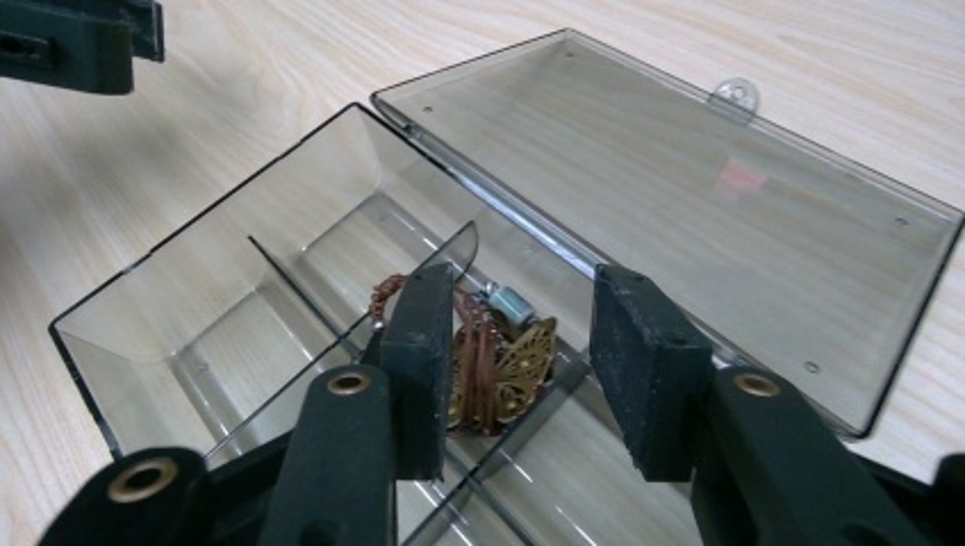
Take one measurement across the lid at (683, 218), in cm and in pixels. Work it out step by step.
Actual size ≈ 23.3 cm
Opposite edges: (399, 85), (914, 327)
Size in the image = √((914 - 399)² + (327 - 85)²) = 569 px
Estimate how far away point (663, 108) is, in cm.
22.3
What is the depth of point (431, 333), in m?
0.076
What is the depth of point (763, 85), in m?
0.222
